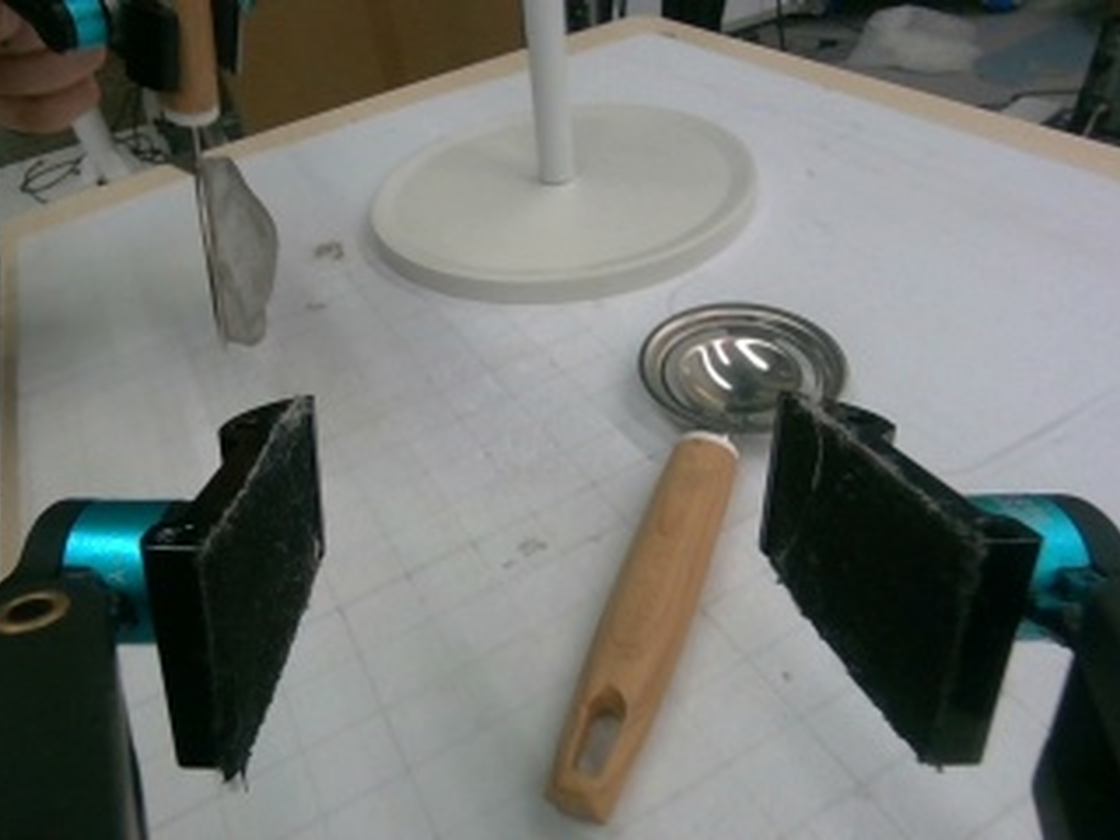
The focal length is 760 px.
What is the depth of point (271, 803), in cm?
19.7
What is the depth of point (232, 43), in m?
0.22
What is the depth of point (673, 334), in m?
0.29
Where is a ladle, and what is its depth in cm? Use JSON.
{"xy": [729, 355], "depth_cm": 28.2}
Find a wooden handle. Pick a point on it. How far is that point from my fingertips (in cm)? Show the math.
Where the fingertips would meet: pixel (525, 476), depth ~ 11.2 cm
Wooden handle: pixel (663, 572), depth ~ 20.8 cm
Ahead = object depth - fingertip depth = 20.8 - 11.2 = 9.6 cm
Right of the fingertips ~ 4.6 cm
Down from the fingertips ~ 3.3 cm
Straight-line distance = sqrt(ahead**2 + right**2 + down**2) = sqrt(9.6**2 + 4.6**2 + 3.3**2) = 11.1 cm
